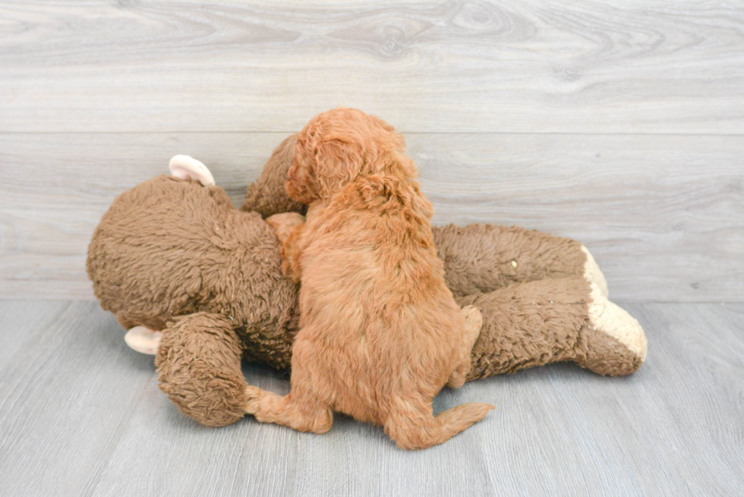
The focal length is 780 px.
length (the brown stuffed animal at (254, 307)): 58.0 centimeters
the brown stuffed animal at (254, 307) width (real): 29.7 centimeters
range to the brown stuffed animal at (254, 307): 79.3 centimeters
